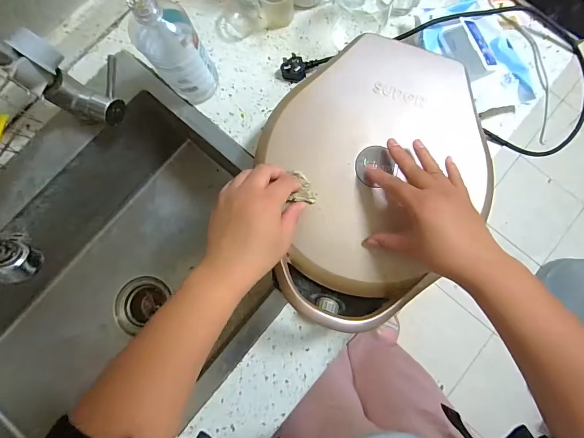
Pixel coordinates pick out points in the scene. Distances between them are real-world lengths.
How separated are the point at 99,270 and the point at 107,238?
0.200ft

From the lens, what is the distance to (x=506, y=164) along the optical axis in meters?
1.26

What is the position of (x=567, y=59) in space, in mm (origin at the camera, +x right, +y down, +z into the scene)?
(431, -250, 478)

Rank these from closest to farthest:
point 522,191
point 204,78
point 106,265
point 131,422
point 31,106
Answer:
1. point 131,422
2. point 204,78
3. point 31,106
4. point 106,265
5. point 522,191

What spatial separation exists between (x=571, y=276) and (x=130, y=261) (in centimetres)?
127.5

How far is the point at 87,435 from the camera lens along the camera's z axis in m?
0.26

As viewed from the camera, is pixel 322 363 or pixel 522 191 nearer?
pixel 322 363

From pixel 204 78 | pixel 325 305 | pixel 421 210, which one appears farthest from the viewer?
pixel 204 78

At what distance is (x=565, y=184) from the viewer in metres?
1.37

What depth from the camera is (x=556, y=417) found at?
0.25m

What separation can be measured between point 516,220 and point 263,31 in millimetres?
1262

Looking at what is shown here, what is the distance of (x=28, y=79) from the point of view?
0.40 metres

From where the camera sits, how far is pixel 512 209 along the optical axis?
1296 millimetres

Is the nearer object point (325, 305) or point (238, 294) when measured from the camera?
point (238, 294)

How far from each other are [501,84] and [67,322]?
0.85 meters

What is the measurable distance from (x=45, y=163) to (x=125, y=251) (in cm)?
22.6

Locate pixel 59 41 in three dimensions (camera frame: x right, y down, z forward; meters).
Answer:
(-0.332, -0.258, 0.495)

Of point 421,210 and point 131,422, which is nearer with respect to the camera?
point 131,422

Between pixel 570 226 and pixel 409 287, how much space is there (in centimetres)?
131.1

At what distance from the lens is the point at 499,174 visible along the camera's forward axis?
128.0cm

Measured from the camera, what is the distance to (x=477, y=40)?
17.85 inches

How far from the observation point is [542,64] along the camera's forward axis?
1.622 feet

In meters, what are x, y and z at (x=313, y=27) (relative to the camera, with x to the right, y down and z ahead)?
(0.035, -0.311, 0.521)
